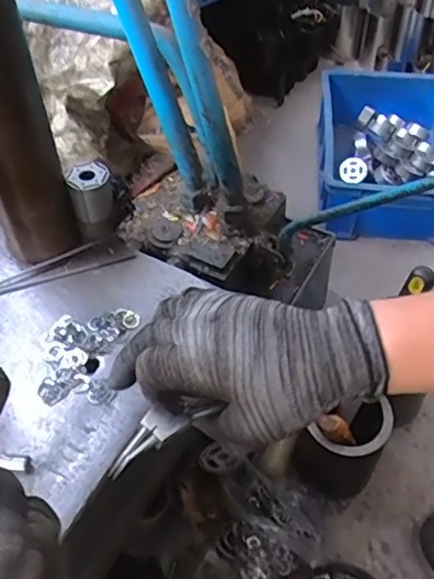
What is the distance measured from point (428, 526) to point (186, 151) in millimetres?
566

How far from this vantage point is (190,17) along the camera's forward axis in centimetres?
50.6

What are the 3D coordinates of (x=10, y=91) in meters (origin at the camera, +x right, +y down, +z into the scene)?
(-0.151, -0.145, 0.427)

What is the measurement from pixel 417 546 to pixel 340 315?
1.804 ft

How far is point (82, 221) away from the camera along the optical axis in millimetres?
539

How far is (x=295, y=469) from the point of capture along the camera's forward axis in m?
0.853

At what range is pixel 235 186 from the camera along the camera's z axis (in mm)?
645

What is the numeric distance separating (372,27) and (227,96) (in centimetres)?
50.5

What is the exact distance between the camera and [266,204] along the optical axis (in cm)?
71.7

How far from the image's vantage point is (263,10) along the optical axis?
4.567 ft

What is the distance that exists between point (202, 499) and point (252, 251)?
1.147 feet

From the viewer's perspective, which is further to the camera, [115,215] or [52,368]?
[115,215]

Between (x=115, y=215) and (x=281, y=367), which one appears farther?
(x=115, y=215)

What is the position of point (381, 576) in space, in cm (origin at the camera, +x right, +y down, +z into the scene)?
(20.9, 36.1, 77.9)

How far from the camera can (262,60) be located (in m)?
1.400

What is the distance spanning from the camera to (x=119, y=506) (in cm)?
59.9

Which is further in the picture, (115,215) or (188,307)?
(115,215)

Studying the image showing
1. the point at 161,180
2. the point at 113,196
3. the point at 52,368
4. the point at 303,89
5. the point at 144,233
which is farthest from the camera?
the point at 303,89

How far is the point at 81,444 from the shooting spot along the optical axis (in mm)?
439

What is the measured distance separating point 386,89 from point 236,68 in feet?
1.197

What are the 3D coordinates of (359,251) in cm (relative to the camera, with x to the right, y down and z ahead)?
(28.0, -7.6, 115.2)

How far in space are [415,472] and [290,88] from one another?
1.024m

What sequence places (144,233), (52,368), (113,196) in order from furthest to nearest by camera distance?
(144,233) → (113,196) → (52,368)
